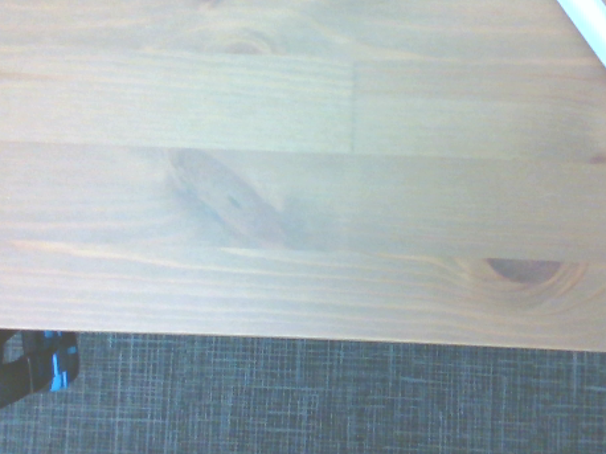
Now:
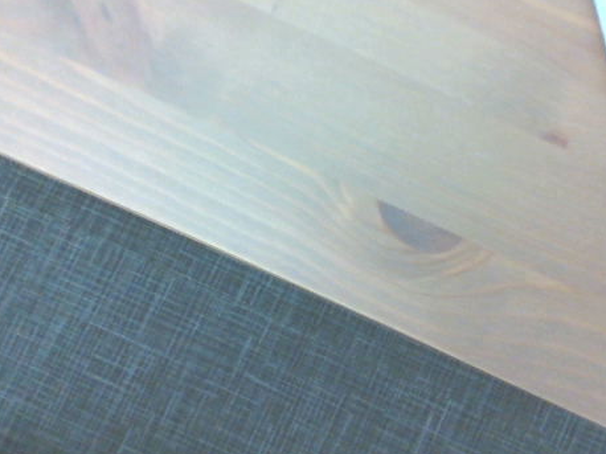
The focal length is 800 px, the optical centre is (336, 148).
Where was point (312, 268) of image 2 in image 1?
[459, 327]
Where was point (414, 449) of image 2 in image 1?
[574, 385]
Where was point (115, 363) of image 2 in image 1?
[288, 411]
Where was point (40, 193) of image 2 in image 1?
hidden
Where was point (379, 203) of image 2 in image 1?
[488, 261]
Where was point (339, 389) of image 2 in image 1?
[487, 359]
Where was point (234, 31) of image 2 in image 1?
[330, 176]
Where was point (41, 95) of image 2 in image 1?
[215, 281]
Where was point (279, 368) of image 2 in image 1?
[428, 361]
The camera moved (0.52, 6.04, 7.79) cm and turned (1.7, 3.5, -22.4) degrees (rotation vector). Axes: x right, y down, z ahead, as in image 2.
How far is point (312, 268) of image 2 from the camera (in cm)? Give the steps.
Same point in image 1: (459, 327)
Lens distortion: small
Without the rotation = (459, 327) rotated by (-1.7, -3.5, 22.4) degrees = (329, 375)
Shift in y = 375 − 268 = 107 px
Pixels from centre = 375 − 148 = 227 px
Depth = (focal length × move down − pixels from centre × move ahead) ÷ shift = (800 × 6.04 − 227 × 7.79) ÷ 107 = (4832 − 1768.33) ÷ 107 = 3063.67 ÷ 107 = 28.6 cm
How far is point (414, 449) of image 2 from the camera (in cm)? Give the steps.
Same point in image 1: (574, 385)
Lens distortion: small
Without the rotation = (574, 385) rotated by (-1.7, -3.5, 22.4) degrees = (413, 471)
Shift in y = 471 − 449 = 22 px
Pixels from centre = 471 − 148 = 323 px
Depth = (focal length × move down − pixels from centre × move ahead) ÷ shift = (800 × 6.04 − 323 × 7.79) ÷ 22 = (4832 − 2516.17) ÷ 22 = 2315.83 ÷ 22 = 105.3 cm
